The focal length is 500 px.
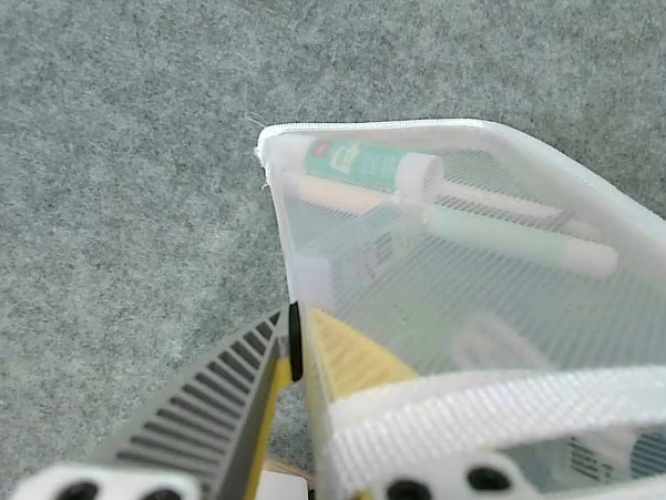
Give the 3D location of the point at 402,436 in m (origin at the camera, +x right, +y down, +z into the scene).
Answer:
(0.009, 0.024, 0.066)

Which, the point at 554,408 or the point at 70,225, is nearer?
the point at 554,408

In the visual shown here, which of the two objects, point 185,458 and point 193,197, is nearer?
point 185,458

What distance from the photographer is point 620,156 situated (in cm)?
27.2

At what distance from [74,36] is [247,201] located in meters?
0.11

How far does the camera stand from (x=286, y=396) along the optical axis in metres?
0.27

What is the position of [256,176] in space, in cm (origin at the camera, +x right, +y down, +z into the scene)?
(-3.8, -3.7, 25.2)

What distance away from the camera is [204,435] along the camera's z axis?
0.07 metres

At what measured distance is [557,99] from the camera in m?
0.26

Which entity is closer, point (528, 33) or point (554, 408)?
point (554, 408)

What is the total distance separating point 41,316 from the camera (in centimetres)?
24.9

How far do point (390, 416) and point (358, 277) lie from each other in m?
0.12

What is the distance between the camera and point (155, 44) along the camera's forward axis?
0.24 metres

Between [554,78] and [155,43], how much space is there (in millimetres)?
201

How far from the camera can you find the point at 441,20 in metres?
0.25

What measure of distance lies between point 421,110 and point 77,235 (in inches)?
7.19

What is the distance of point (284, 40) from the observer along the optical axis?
0.25 meters

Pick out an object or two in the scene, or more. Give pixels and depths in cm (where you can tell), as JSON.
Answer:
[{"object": "pale marker", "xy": [513, 238], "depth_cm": 20.2}, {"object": "thin beige stick", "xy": [326, 194], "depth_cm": 19.9}, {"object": "green-labelled tube", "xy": [370, 164], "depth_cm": 20.1}, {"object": "pouch", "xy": [447, 312]}]
